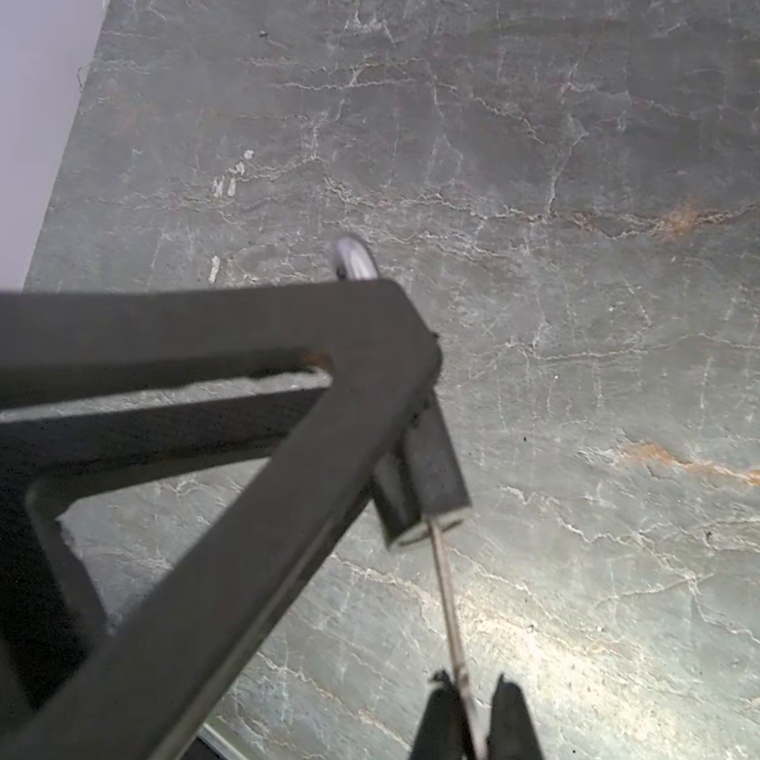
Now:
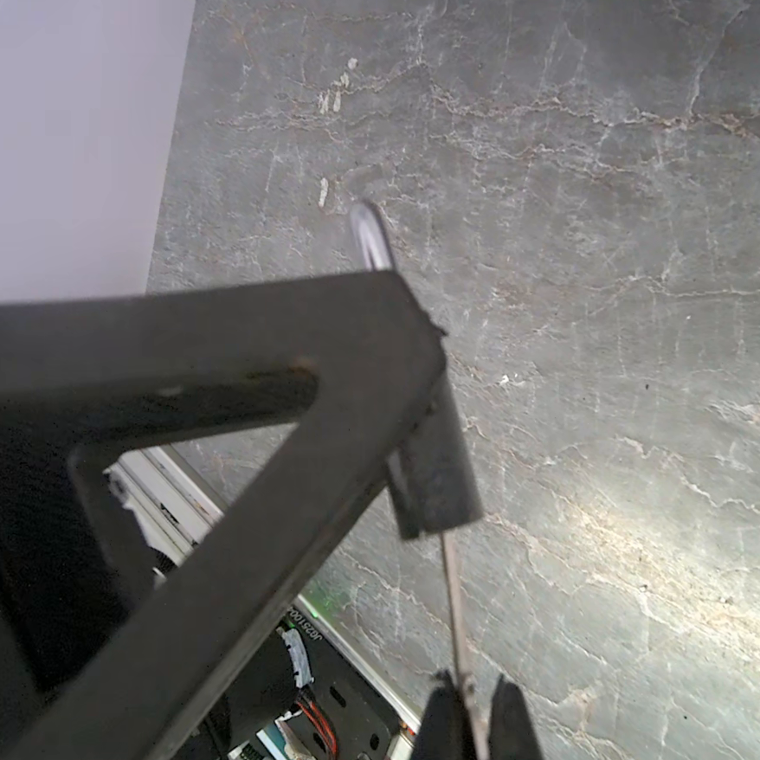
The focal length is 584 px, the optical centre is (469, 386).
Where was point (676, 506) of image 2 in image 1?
[555, 546]
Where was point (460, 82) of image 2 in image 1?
[352, 176]
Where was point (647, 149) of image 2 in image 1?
[515, 238]
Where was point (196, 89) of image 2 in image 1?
[77, 168]
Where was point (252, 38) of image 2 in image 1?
[144, 125]
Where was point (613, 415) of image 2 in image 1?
[496, 467]
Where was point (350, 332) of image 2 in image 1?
moved
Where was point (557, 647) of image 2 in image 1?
hidden
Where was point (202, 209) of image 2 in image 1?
[76, 284]
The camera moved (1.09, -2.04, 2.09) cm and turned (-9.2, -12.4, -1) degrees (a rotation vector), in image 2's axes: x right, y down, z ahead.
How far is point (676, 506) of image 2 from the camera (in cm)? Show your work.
In image 1: (555, 546)
Lens distortion: small, but non-square pixels can throw off triangulation
Estimated depth ≈ 25.4 cm
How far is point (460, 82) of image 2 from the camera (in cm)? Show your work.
In image 1: (352, 176)
Lens distortion: small, but non-square pixels can throw off triangulation
Estimated depth ≈ 29.5 cm
